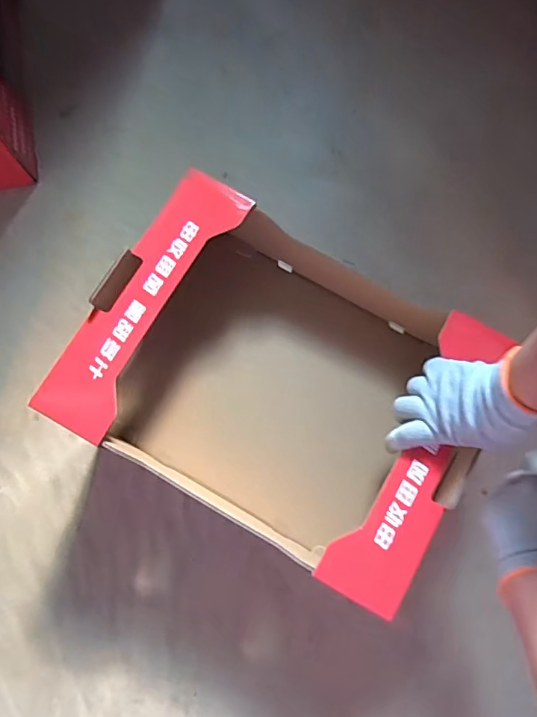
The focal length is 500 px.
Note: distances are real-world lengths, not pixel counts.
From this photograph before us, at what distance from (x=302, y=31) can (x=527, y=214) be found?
0.488 metres

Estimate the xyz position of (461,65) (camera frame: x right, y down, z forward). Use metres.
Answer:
(0.339, -0.511, 0.889)

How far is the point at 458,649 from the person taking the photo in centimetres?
60.1

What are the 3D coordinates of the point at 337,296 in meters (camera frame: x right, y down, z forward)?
(0.085, -0.074, 0.608)

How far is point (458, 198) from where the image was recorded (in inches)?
31.10

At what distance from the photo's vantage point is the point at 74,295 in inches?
29.00

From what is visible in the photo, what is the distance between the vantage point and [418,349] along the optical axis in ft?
1.936

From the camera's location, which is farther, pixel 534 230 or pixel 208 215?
pixel 534 230

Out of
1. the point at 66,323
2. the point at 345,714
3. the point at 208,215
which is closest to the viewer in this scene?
the point at 208,215

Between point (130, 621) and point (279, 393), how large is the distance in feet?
1.136

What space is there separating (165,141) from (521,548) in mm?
730

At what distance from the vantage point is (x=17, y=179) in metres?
0.750

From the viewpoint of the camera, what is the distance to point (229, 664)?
607 millimetres

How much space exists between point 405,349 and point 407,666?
39.6 cm

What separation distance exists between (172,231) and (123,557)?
41.0 centimetres

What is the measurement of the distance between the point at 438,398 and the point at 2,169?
66.2 cm

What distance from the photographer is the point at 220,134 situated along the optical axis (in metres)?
0.783

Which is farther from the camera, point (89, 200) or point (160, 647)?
point (89, 200)

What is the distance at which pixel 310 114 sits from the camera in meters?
0.818

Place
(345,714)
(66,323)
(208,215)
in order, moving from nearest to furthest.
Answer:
1. (208,215)
2. (345,714)
3. (66,323)

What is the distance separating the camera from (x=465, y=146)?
835mm

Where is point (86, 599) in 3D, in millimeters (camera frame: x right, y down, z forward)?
(-230, 305, 630)

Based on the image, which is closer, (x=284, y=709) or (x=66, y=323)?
(x=284, y=709)
